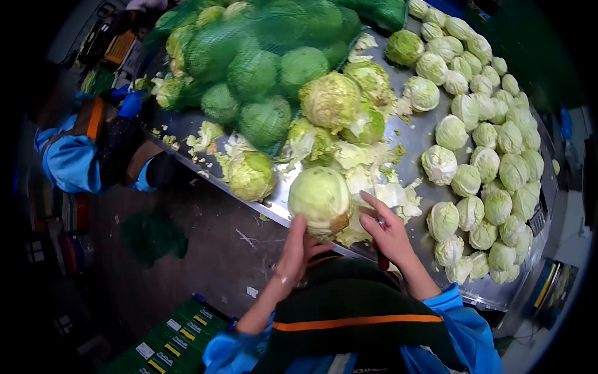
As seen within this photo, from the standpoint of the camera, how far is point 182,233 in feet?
4.559

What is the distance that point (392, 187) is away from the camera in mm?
483

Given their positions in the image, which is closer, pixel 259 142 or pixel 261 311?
pixel 261 311

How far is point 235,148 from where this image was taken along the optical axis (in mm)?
481

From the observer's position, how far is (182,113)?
52.4 centimetres

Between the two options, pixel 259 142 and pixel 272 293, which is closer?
pixel 272 293

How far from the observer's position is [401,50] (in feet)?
1.339

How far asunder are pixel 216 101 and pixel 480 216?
0.758m

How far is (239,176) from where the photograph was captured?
39.8 centimetres

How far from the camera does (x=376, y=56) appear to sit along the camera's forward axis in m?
0.500

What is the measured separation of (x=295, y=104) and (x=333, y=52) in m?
0.176

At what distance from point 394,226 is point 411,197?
0.853 feet

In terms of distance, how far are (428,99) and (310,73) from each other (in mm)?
328

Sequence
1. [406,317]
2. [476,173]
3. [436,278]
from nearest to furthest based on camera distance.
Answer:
1. [406,317]
2. [476,173]
3. [436,278]

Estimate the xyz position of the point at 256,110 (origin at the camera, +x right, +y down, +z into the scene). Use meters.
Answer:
(-0.108, -0.154, 0.377)

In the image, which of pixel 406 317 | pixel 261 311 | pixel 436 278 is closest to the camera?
pixel 406 317

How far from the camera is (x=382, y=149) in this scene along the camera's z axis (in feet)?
1.505

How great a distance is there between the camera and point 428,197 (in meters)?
0.491

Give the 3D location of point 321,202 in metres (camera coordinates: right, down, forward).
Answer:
(0.020, 0.027, 0.272)

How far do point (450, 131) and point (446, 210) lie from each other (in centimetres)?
21.6

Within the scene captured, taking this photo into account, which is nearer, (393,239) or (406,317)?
(406,317)

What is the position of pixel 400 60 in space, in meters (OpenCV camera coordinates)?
(0.288, -0.381, 0.453)

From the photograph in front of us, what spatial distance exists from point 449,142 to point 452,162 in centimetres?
6.4
